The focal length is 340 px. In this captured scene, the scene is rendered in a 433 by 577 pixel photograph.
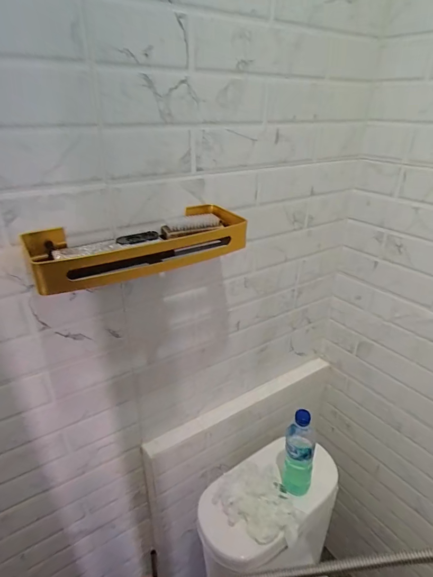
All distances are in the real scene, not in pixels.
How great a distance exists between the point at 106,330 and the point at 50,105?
14.33 inches

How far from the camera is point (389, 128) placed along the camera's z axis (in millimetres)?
723

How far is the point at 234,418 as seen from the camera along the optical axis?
892mm

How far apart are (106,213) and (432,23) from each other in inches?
26.88

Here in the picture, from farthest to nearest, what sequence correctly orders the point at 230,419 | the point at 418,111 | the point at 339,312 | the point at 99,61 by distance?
the point at 339,312 > the point at 230,419 > the point at 418,111 > the point at 99,61

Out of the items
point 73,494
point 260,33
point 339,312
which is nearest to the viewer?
point 260,33

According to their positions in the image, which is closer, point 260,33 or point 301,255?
point 260,33

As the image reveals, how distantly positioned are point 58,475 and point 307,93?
91.5 cm

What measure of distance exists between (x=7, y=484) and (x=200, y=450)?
41.8cm

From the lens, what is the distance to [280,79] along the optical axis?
0.61 meters

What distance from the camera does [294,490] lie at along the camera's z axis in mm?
781

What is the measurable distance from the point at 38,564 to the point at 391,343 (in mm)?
1003

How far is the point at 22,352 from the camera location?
56.4 cm

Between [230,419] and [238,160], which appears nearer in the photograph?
[238,160]

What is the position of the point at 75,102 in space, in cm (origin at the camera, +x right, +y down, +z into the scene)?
(-18.7, -24.7, 44.9)

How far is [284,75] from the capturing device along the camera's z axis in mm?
608

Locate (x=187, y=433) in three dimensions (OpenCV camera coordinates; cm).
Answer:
(-7.0, 35.4, 82.5)

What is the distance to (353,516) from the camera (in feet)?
3.70

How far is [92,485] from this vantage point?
771mm

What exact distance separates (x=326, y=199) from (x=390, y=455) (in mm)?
749

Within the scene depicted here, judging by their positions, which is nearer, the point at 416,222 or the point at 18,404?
the point at 18,404

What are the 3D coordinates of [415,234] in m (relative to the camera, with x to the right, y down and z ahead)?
(0.445, -0.120, 0.754)

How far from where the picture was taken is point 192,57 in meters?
0.51
